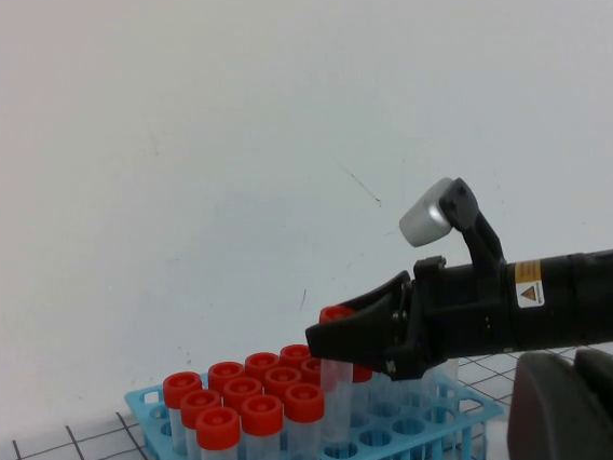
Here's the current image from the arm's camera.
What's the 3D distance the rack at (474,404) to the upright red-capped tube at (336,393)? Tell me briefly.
It comes to 17.8 cm.
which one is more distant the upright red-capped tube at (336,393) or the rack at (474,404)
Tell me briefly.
Farther: the rack
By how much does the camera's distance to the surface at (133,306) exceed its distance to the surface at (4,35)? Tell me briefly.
It's 10.9 cm deeper.
